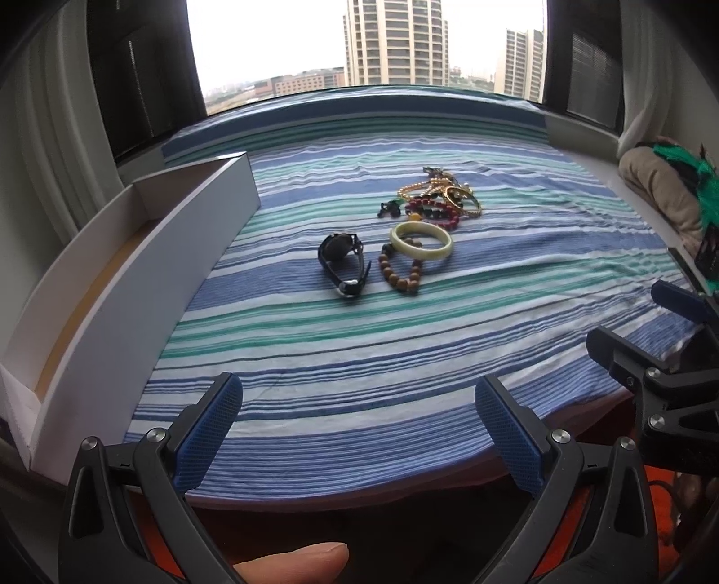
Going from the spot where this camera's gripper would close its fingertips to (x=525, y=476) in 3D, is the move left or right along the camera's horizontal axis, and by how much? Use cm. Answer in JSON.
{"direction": "right", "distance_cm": 5.1}

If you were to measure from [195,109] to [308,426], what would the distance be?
37.06 inches

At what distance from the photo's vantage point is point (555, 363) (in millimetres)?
209

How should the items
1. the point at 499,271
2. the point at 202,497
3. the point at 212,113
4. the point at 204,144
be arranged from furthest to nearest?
the point at 212,113
the point at 204,144
the point at 499,271
the point at 202,497

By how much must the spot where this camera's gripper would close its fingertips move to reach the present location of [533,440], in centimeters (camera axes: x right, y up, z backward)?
(5.2, -0.7, 6.9)

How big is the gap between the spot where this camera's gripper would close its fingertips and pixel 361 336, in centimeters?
12.2

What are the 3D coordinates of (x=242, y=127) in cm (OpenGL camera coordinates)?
(-31.0, 46.4, -60.6)

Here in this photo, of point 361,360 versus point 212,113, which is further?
point 212,113

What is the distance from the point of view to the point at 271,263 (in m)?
0.33

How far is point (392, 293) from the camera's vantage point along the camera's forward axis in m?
0.29

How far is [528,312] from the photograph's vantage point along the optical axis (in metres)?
0.25

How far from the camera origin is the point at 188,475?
0.06m

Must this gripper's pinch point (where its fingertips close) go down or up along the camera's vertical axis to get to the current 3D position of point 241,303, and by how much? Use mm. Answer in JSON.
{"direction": "up", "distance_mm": 29}

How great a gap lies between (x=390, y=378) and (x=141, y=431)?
248 millimetres

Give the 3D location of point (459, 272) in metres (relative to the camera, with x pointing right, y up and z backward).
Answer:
(0.116, 0.028, -0.298)

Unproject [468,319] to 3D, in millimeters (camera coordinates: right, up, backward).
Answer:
(108, -21, -255)

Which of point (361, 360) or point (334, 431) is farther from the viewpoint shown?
point (361, 360)

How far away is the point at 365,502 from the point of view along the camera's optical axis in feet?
0.53

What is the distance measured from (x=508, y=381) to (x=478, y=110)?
0.81 metres

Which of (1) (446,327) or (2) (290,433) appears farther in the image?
(1) (446,327)

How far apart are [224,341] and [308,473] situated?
154 mm

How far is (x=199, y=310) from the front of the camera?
0.935 feet

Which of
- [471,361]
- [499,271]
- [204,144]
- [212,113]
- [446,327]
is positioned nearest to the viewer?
[471,361]

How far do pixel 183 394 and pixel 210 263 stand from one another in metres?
0.18

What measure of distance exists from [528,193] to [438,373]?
0.42 metres

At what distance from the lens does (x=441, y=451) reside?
17.6 cm

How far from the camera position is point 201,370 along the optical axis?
23.3cm
